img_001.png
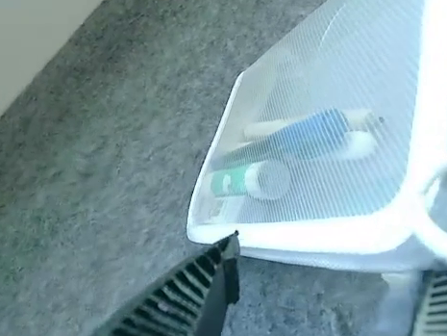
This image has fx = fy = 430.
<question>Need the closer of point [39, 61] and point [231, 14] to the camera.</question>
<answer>Point [231, 14], by the look of it.</answer>
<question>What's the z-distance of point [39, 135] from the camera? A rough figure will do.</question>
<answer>Its depth is about 428 mm.</answer>
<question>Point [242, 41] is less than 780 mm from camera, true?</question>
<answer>Yes</answer>
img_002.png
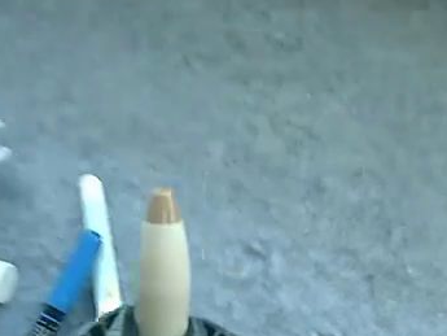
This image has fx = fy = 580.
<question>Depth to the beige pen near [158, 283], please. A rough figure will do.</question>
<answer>About 119 mm.</answer>
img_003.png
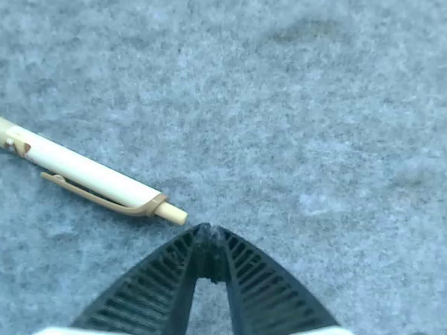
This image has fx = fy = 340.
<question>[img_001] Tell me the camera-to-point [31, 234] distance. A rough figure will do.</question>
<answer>Its depth is about 372 mm.</answer>
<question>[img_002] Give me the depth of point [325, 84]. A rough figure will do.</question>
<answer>Approximately 341 mm.</answer>
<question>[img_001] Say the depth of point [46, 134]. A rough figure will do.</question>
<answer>Close to 424 mm.</answer>
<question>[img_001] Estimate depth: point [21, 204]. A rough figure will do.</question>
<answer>It's about 395 mm away.</answer>
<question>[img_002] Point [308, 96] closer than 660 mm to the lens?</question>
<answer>Yes</answer>
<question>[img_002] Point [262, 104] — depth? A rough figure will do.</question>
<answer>336 mm or so.</answer>
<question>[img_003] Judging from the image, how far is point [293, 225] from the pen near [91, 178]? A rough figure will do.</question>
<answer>My estimate is 80 mm.</answer>
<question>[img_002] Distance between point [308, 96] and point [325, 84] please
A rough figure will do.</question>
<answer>~12 mm</answer>
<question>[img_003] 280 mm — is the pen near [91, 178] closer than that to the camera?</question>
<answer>Yes</answer>
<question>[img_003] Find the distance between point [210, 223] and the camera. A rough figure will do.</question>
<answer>Estimated at 135 mm.</answer>
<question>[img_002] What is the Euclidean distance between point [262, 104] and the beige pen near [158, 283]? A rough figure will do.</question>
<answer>Best guess: 228 mm.</answer>
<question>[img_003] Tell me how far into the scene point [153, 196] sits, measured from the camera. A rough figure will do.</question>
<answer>About 130 mm from the camera.</answer>
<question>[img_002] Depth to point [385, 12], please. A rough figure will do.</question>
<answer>Roughly 364 mm.</answer>
